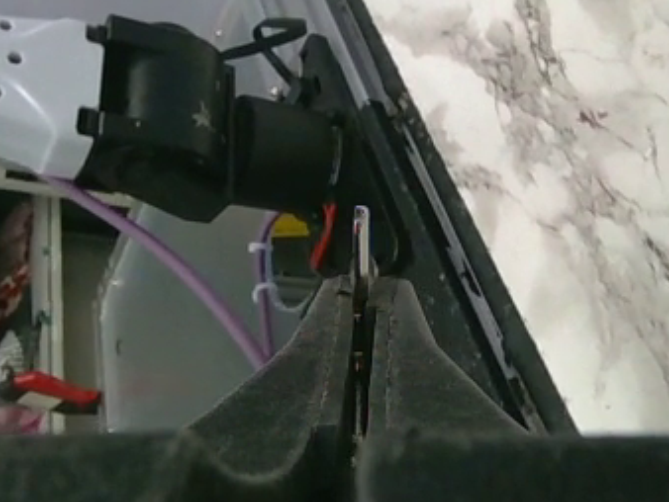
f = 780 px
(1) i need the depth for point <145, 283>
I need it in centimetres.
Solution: Around 80.4 centimetres
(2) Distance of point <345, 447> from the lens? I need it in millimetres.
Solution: Around 76 millimetres
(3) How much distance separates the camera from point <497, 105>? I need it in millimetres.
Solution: Around 338 millimetres
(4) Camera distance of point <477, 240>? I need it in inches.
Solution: Around 13.5 inches
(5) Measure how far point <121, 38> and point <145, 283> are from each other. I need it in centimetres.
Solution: Around 45.7 centimetres
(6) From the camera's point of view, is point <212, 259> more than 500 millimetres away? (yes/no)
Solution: Yes
